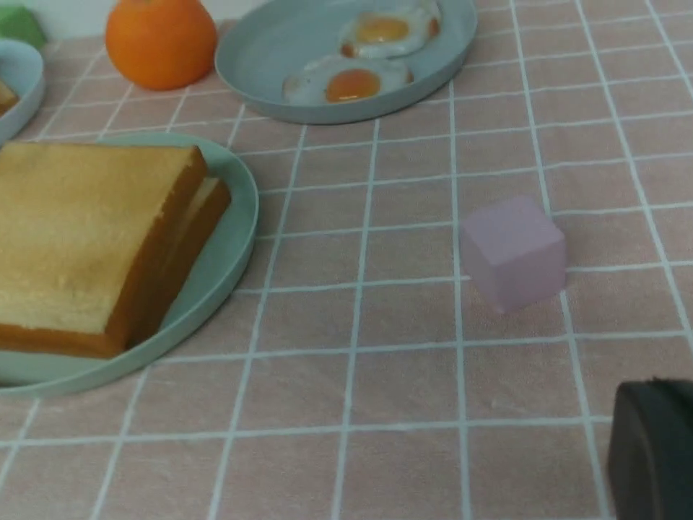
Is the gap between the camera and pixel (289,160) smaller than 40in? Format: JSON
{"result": true}
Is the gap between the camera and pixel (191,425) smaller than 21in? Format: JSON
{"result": true}
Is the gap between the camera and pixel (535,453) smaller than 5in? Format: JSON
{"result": false}
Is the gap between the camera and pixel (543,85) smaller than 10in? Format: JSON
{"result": false}
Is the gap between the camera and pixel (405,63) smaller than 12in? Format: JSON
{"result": false}
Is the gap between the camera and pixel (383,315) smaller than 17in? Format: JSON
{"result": true}
